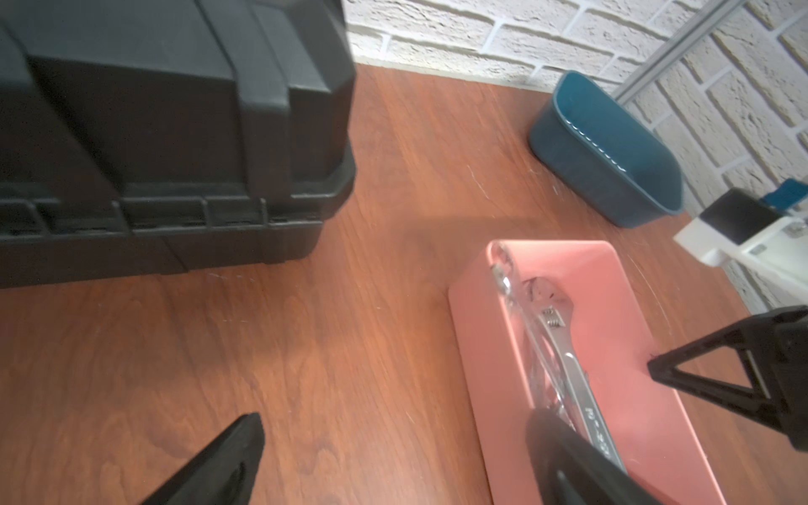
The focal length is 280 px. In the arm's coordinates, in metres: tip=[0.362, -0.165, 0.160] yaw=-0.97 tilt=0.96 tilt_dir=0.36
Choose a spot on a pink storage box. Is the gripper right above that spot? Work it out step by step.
Pink storage box: pixel (644, 413)
Where the gripper would land: (336, 408)
Error right in the picture: about 0.268 m
Error up in the picture: about -0.004 m
Picture right, in the arm's axes = (cos(yaw), sin(yaw)) = (cos(-0.97), sin(-0.97)) = (0.565, -0.825)
Picture up, in the arm's axes = (-sin(yaw), cos(yaw)) = (0.825, 0.565)
Move = error right * picture right + error up * picture up = 0.268 * (0.565, -0.825) + (-0.004) * (0.825, 0.565) = (0.148, -0.223) m
Target = tip + move = (0.362, -0.165) + (0.148, -0.223) = (0.510, -0.388) m
Length of the move = sqrt(0.148^2 + (-0.223)^2) = 0.268 m
Lined up (within 0.02 m)? 0.268 >= 0.02, so no
